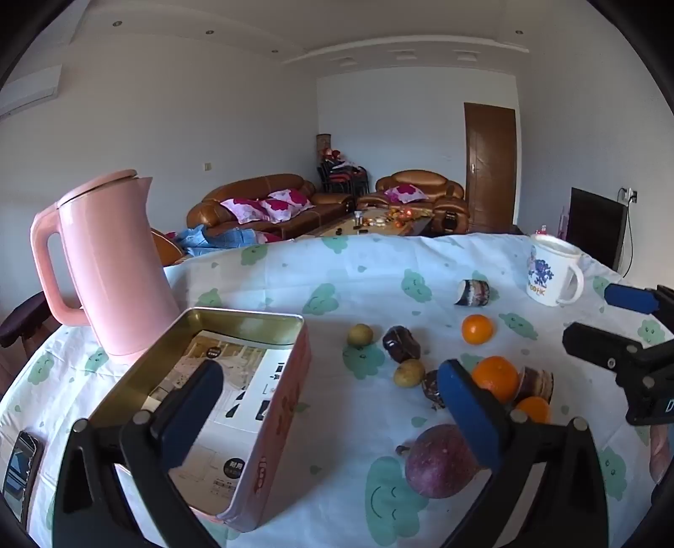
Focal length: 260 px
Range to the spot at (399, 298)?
Looks like 35.8cm.
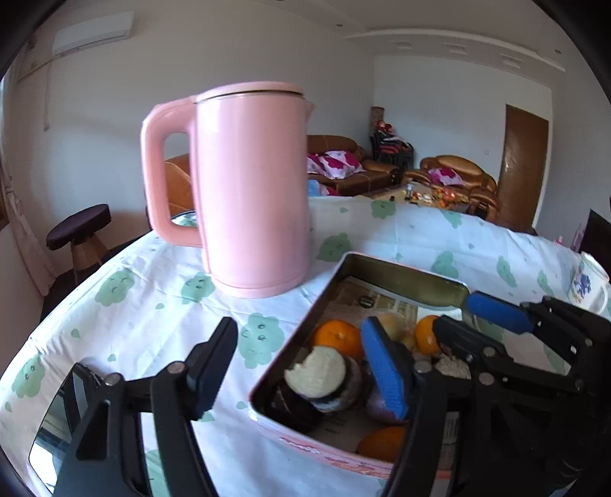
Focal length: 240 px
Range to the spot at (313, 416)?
Looks like 12.3cm.
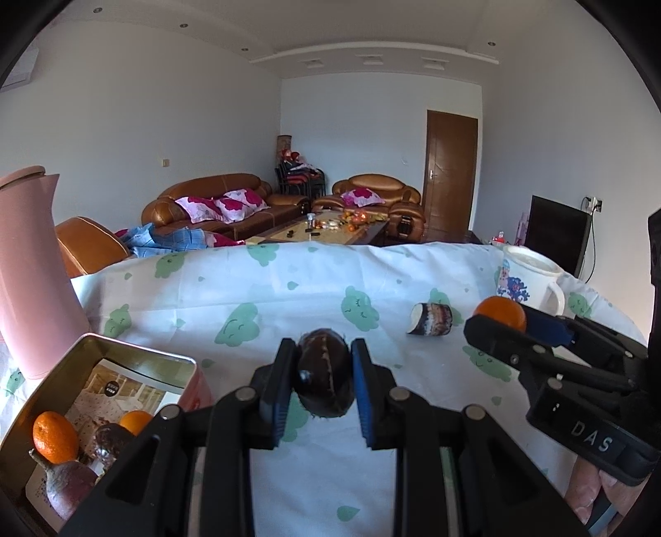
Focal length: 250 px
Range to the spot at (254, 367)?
Looks like 22.1cm.
